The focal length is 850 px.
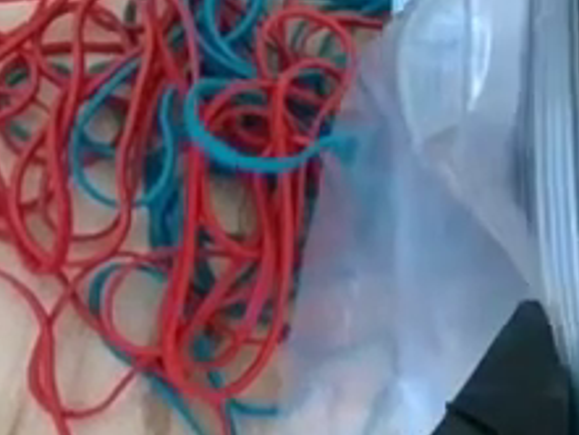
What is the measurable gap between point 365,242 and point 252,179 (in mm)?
37

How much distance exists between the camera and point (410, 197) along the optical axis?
247 millimetres

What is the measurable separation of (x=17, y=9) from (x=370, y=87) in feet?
0.32

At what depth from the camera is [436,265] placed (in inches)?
9.42

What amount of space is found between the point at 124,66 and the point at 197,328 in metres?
0.07

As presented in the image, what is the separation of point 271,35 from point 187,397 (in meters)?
0.10

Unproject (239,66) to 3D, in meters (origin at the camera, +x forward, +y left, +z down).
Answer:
(0.238, 0.012, -0.041)

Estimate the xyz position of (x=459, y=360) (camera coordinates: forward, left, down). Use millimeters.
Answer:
(230, -47, 39)

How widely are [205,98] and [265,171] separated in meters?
0.03

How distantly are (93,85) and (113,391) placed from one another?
79 millimetres

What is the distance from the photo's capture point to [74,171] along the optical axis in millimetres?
235

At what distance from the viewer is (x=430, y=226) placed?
0.795 feet

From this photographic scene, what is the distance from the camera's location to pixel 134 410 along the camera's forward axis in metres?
0.23

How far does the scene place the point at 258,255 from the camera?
23.3 cm

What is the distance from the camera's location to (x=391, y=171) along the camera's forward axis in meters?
0.25

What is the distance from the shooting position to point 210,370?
231 millimetres

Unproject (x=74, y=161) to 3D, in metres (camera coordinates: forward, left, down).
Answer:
(0.235, 0.053, -0.015)

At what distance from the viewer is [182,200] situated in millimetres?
234
